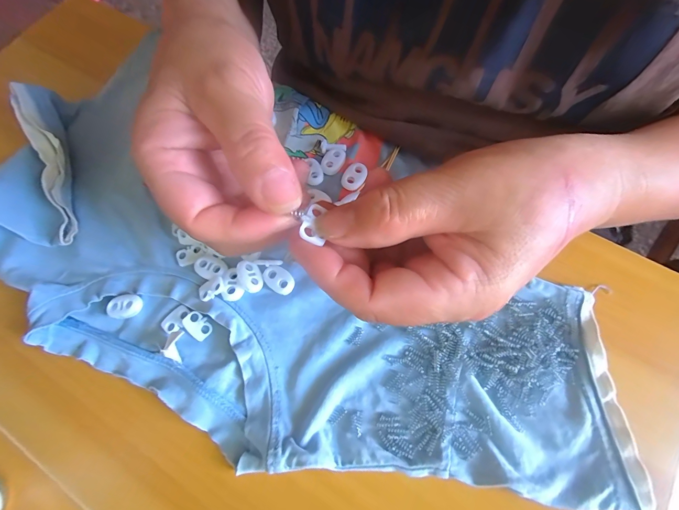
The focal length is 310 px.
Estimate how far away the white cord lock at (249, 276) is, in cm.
20.4
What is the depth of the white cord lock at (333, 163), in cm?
23.3
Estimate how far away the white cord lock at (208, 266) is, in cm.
20.9
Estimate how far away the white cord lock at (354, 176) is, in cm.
22.8
